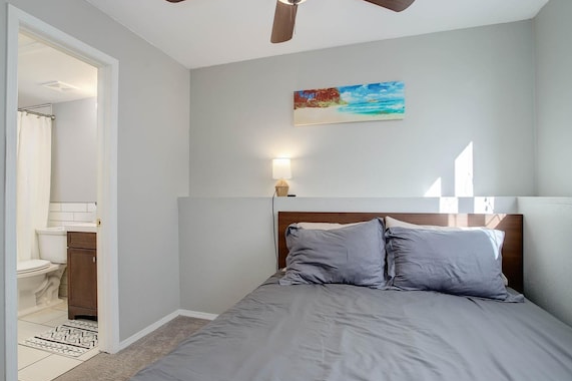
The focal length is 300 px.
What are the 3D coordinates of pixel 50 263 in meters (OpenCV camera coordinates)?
(-2.58, 0.80, 3.13)

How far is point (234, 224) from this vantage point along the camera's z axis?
2.82 meters

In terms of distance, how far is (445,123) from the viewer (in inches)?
100

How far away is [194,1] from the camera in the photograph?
6.81 feet

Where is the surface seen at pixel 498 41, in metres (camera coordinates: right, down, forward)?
(1.68, -1.18, 2.46)

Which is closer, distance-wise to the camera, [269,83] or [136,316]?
[136,316]

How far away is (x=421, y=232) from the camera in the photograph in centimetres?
200

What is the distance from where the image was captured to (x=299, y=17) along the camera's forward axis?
2296 mm

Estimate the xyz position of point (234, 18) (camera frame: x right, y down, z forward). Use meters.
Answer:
(-0.39, -1.31, 2.28)

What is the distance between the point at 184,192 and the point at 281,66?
1618 millimetres

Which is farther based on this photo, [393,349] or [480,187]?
[480,187]

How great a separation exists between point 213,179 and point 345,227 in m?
1.56

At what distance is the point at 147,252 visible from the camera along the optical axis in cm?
256

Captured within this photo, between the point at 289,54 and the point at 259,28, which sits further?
the point at 289,54

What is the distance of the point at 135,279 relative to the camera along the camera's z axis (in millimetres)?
2423

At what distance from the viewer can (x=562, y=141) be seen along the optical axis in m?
2.04

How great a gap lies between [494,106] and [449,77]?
419mm

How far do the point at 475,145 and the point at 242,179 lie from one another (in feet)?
6.77

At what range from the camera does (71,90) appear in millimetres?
3367

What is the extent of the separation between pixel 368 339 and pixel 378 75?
2.25m

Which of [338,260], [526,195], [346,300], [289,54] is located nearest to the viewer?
[346,300]

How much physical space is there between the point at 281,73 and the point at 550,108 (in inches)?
83.3

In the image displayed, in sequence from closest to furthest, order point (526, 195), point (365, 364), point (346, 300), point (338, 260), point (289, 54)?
point (365, 364), point (346, 300), point (338, 260), point (526, 195), point (289, 54)
